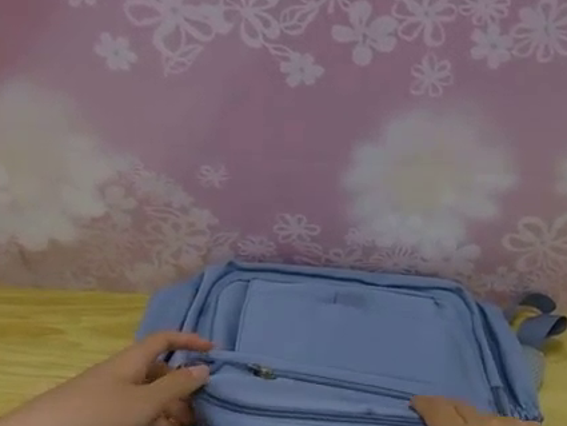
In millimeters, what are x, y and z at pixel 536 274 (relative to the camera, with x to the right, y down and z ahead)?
(297, 79, 712)

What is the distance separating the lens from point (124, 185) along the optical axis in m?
0.666

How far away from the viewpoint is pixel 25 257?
0.738 metres

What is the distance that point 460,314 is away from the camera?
2.119 feet

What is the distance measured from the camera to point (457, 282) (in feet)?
2.335

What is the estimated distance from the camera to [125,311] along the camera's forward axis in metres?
0.736

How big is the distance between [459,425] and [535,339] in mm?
348

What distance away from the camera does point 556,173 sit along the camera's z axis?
24.75 inches

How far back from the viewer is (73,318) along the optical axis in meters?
0.722

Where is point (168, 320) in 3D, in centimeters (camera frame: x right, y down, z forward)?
(-10.3, 11.1, 62.6)

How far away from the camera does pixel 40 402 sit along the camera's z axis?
1.232ft

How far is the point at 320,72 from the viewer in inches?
22.55

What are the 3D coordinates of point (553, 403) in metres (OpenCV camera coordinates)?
(0.280, 0.221, 0.622)
